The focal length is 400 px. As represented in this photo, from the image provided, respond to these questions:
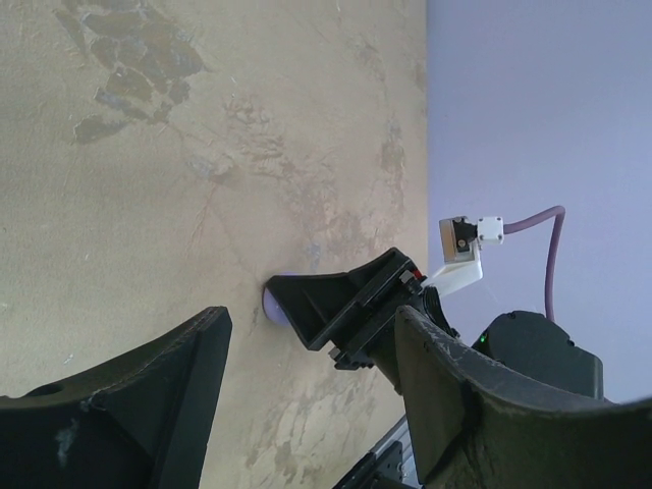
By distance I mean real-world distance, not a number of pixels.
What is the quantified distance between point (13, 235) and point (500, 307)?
662 mm

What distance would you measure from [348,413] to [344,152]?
319 mm

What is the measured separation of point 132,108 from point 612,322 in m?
0.678

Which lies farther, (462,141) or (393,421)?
(462,141)

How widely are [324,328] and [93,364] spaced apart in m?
0.152

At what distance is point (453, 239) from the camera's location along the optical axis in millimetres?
304

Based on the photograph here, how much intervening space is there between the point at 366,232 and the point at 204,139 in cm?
26.8

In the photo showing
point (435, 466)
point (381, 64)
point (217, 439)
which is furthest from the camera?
point (381, 64)

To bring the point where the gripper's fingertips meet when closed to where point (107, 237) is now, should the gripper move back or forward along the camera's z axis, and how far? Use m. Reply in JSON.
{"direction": "forward", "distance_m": 0.094}

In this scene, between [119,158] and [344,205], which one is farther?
[344,205]

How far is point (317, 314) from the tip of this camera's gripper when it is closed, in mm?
172

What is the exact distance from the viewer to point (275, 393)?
0.376m

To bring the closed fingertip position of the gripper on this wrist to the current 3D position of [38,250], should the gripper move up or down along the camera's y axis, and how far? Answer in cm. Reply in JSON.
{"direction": "up", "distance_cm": 2.4}

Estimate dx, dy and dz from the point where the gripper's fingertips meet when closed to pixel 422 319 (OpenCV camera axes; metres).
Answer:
(0.037, -0.002, -0.021)

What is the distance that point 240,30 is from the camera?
32.8 cm

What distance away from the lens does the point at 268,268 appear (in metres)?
0.364

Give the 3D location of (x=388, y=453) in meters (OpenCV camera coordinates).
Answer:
(0.083, 0.298, 0.570)

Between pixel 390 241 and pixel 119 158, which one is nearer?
pixel 119 158

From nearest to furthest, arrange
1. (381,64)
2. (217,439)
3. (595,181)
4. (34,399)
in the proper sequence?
(34,399)
(217,439)
(381,64)
(595,181)

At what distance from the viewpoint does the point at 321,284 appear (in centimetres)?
32.3

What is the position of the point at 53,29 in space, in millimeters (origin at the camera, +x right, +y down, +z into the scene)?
(-152, -120, 215)

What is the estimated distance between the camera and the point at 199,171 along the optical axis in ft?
0.977

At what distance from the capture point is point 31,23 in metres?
0.206

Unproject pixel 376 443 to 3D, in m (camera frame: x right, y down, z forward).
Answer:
(0.065, 0.279, 0.562)

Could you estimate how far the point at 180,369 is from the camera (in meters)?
0.097

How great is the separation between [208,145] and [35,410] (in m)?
0.276

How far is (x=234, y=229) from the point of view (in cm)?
32.9
